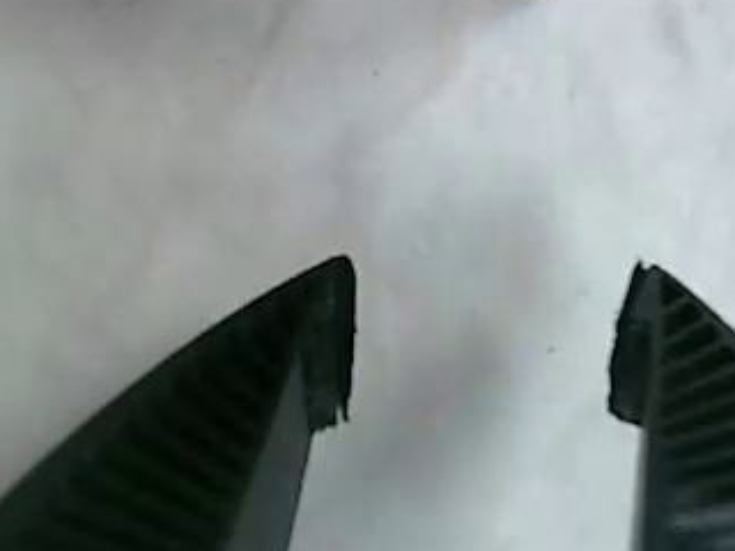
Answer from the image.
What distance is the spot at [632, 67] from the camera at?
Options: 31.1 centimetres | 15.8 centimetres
15.8 centimetres
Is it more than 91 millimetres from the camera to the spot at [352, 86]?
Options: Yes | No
Yes
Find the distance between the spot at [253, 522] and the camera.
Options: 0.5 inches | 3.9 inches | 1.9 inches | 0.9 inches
3.9 inches
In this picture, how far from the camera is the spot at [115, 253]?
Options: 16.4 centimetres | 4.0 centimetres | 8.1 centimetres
16.4 centimetres
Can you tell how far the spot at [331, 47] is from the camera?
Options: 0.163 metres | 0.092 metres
0.163 metres
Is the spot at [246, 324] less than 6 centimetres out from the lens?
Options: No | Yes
No
